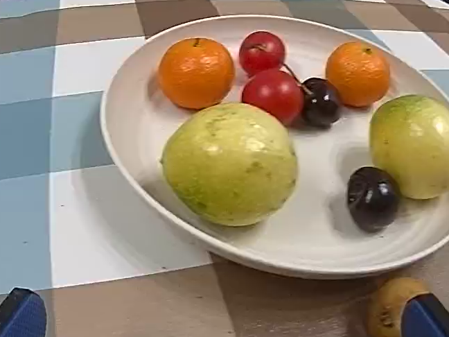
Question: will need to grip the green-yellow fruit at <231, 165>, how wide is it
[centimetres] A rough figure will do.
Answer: 6 centimetres

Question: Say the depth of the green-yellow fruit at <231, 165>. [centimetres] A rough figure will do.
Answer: 19 centimetres

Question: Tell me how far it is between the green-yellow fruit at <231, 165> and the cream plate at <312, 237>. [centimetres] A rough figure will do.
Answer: 7 centimetres

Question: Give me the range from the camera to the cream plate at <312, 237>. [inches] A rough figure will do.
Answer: 9 inches

